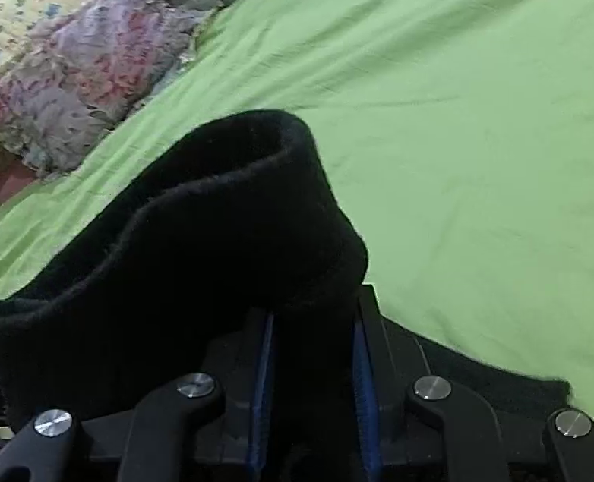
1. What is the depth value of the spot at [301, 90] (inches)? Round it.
Approx. 17 in.
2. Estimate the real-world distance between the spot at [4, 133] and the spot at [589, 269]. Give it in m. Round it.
Approx. 0.91 m.
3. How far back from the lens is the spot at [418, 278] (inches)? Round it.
Approx. 9 in.
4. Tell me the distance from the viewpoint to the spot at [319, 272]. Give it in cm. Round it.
Approx. 12 cm.
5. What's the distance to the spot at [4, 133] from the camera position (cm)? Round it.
Approx. 74 cm.
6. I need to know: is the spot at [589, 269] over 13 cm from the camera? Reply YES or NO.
YES.
